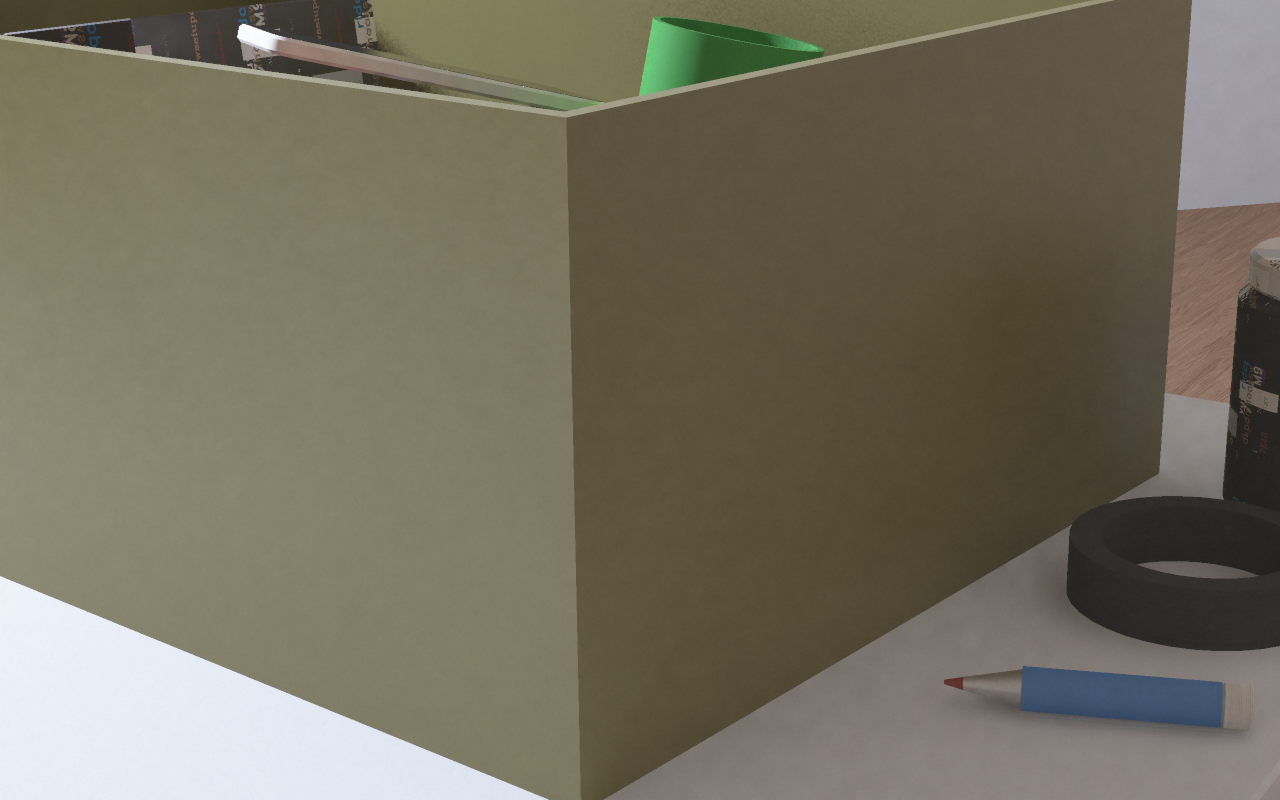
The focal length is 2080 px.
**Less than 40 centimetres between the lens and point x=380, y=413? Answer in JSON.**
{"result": false}

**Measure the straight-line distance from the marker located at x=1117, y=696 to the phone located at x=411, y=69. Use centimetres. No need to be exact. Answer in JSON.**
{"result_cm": 41}

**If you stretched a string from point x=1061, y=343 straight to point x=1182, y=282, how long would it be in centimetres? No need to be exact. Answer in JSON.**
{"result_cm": 321}

